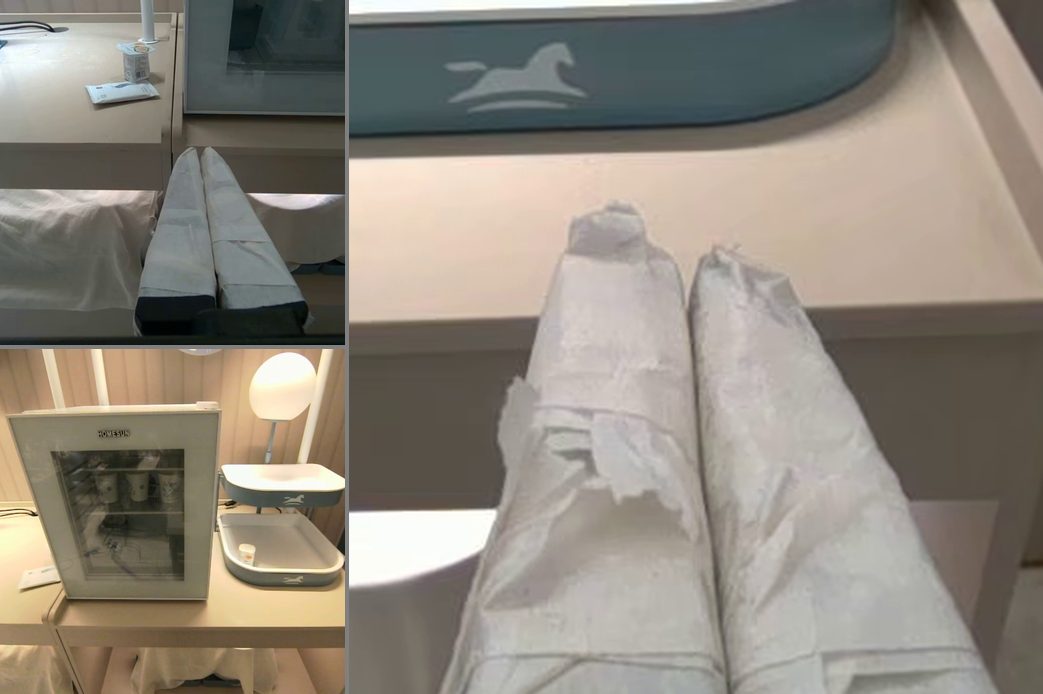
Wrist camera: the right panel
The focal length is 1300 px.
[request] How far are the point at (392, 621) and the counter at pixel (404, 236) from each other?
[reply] About 0.272m.
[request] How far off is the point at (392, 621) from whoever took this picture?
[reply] About 0.683m.
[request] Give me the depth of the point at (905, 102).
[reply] About 0.570m.
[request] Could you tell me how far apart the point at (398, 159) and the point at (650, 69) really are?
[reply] About 0.109m.
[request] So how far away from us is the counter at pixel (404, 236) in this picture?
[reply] About 0.493m.
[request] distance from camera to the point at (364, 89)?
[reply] About 0.539m.
